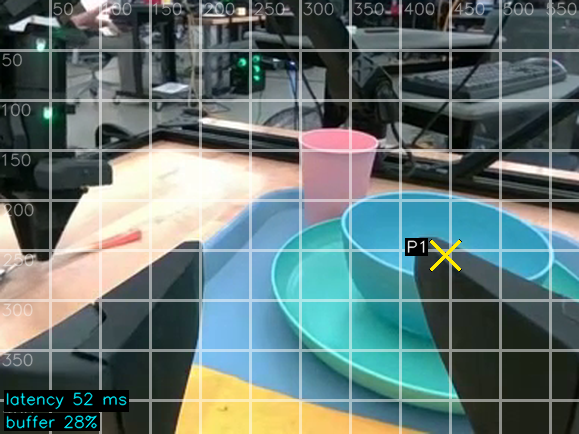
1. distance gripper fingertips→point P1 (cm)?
~3.0 centimeters
